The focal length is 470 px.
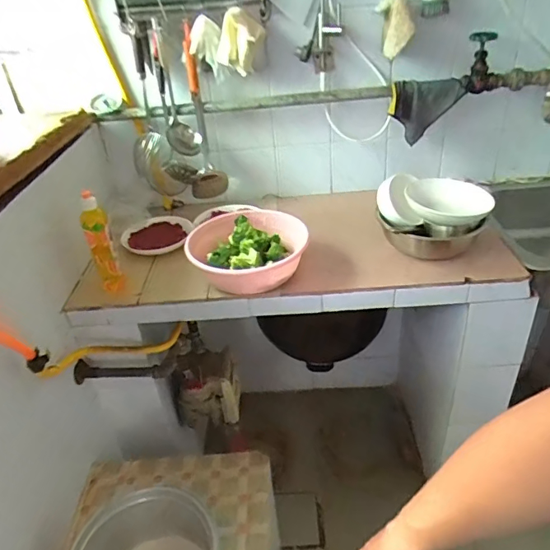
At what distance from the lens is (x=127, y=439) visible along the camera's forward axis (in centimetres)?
119.9

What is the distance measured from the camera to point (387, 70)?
3.383ft

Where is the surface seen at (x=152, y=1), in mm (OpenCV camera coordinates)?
(-250, -560, 963)

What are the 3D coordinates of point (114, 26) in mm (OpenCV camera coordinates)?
(-341, -529, 1002)

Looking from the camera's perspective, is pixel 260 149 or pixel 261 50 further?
pixel 260 149

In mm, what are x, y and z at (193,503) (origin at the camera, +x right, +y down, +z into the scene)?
(-144, 405, 834)

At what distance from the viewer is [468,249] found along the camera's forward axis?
3.048 ft

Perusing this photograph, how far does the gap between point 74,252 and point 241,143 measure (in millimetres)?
492

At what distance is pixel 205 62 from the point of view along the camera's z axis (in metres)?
1.02

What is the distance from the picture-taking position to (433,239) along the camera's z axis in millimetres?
918

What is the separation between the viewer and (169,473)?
3.336 feet

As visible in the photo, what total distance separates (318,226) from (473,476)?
2.354ft

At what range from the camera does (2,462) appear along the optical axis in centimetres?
93.1

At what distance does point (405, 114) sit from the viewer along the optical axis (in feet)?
3.51

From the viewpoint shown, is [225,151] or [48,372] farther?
[225,151]

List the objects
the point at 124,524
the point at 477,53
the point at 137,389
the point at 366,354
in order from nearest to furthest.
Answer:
the point at 124,524, the point at 477,53, the point at 137,389, the point at 366,354

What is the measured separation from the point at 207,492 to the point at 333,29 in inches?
39.98

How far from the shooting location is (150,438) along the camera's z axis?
124.1cm

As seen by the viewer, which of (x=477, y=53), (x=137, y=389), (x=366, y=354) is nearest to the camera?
(x=477, y=53)

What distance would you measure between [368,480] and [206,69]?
1.21 meters

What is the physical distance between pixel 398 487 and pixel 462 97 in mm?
1033

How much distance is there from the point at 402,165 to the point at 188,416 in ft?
2.84

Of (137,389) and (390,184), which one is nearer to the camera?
(390,184)
